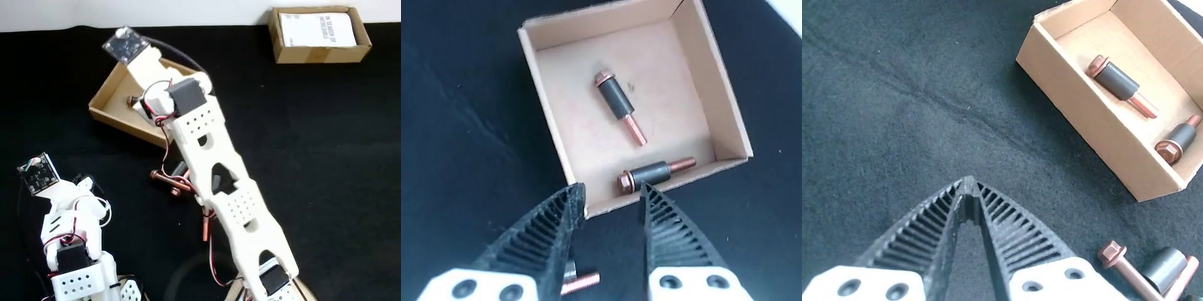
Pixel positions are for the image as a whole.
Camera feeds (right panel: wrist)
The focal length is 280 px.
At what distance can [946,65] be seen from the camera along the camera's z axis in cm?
20.1

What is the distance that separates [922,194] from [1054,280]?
0.345 ft

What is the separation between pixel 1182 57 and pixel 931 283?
28.9 centimetres

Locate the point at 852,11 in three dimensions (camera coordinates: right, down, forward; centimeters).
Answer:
(-9.8, -9.2, 19.5)

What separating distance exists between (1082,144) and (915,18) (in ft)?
0.507

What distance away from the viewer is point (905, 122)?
0.577 feet

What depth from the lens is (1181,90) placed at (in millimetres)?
273

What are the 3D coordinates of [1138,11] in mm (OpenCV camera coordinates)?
(134, -126, 267)

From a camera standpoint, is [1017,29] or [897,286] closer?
[897,286]

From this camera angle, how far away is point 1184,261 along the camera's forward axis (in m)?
0.192

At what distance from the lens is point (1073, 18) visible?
0.762ft

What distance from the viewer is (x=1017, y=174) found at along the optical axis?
18.6 cm

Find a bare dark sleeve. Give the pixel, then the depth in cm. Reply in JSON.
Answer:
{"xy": [1164, 266], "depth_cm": 18.5}

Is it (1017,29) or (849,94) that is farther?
(1017,29)

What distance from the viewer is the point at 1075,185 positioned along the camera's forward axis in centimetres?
19.8

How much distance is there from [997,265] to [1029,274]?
1.3cm

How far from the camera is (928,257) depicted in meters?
0.084

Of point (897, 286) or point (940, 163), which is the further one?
point (940, 163)
